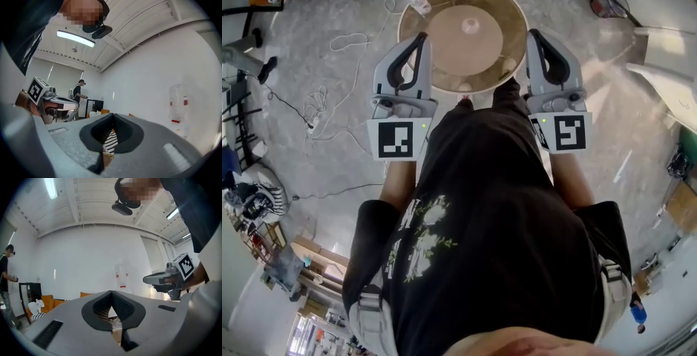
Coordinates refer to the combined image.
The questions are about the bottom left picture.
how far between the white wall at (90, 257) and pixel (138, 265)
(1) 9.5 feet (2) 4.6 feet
2
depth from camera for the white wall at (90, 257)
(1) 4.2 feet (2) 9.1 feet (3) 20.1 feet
1
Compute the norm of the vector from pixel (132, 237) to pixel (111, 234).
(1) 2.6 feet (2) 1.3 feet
1
